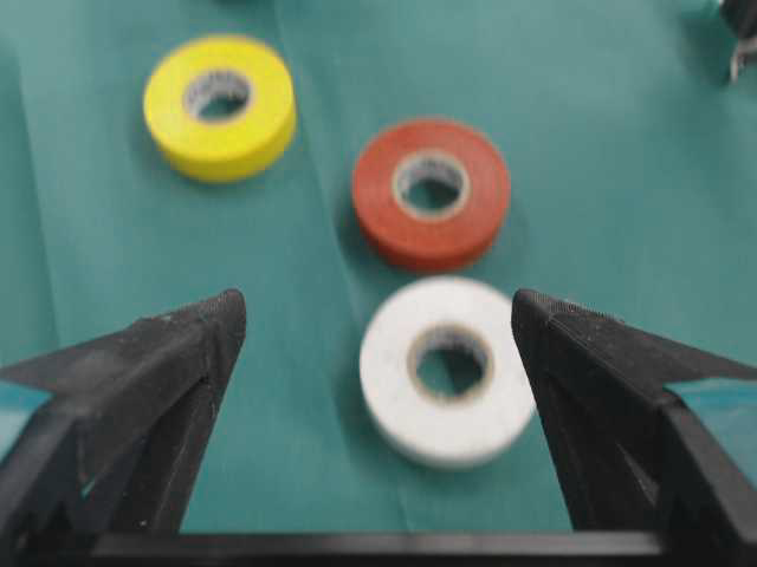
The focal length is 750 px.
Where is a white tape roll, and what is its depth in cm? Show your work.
Location: (453, 431)
Endpoints: (421, 281), (464, 466)
Span in the image = √((464 − 421)² + (466 − 281)²) = 190 px
Actual span ≈ 8.1 cm
Depth = focal length × actual span ÷ span in the image = 750 × 8.1 ÷ 190 = 32.0 cm
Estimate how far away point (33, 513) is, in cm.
8.7
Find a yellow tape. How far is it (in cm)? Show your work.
Location: (232, 67)
Endpoints: (150, 131), (291, 85)
Span in the image = √((291 − 150)² + (131 − 85)²) = 148 px
Actual span ≈ 7.4 cm
Depth = focal length × actual span ÷ span in the image = 750 × 7.4 ÷ 148 = 37.5 cm
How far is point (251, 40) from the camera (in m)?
0.420
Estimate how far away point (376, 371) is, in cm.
31.3
